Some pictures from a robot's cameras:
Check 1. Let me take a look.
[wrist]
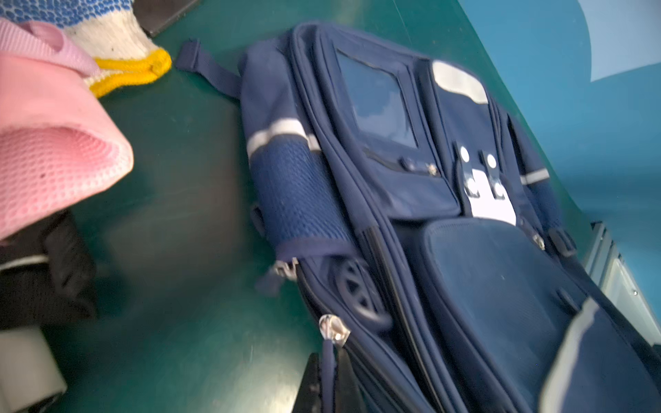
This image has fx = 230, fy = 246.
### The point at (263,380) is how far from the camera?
16.0 cm.

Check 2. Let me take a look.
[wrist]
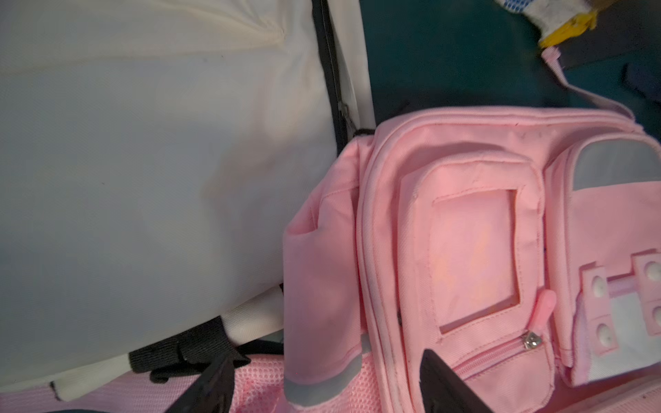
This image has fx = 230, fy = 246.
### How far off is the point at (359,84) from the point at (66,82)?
19.4 cm.

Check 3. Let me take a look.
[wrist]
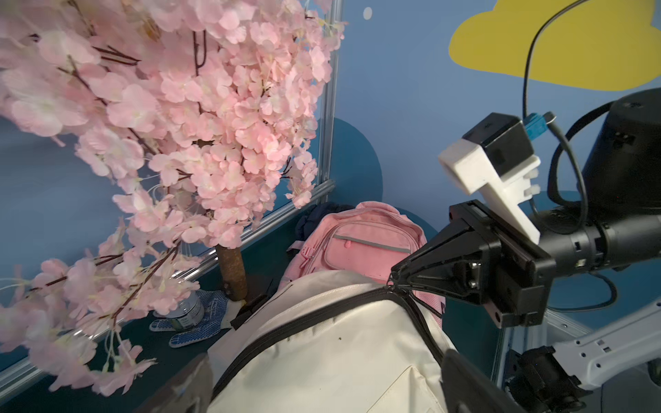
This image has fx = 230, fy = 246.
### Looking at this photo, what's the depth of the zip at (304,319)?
21.6 cm.

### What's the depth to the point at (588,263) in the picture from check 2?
16.4 cm.

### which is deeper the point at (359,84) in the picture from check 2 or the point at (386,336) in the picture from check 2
The point at (359,84) in the picture from check 2.

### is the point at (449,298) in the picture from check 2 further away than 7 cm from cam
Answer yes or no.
Yes.

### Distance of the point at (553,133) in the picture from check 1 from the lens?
39.0 cm.

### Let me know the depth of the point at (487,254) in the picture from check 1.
15.5 cm.

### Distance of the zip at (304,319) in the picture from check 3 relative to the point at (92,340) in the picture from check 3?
19.5 cm.

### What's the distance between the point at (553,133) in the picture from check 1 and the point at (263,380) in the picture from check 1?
53.8 cm.

